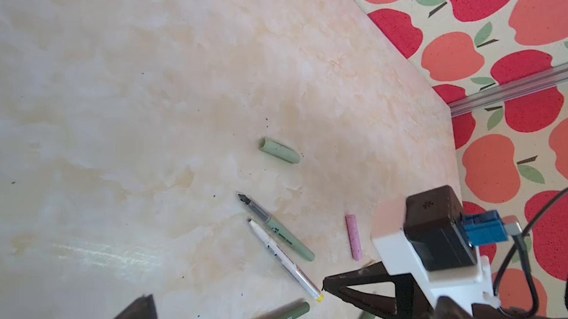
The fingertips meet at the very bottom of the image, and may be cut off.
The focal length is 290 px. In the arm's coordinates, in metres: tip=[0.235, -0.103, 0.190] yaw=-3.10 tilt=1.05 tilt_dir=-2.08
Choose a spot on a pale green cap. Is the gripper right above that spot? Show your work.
Pale green cap: at (279, 150)
Where the gripper would land: (128, 285)
Gap right in the image: about 0.137 m
Gap up in the image: about 0.129 m
Image right, in the arm's axes = (cos(yaw), sin(yaw)) = (cos(-3.10), sin(-3.10)) = (-0.999, -0.042)
Image up, in the arm's axes = (-sin(yaw), cos(yaw)) = (0.042, -0.999)
Move = gap right * image right + gap up * image up = 0.137 * (-0.999, -0.042) + 0.129 * (0.042, -0.999) = (-0.131, -0.135) m
New position = tip + move = (0.235, -0.103) + (-0.131, -0.135) = (0.104, -0.238) m
Distance to move = sqrt((-0.131)^2 + (-0.135)^2) = 0.188 m
Lined up (within 0.02 m)? 0.188 >= 0.02, so no
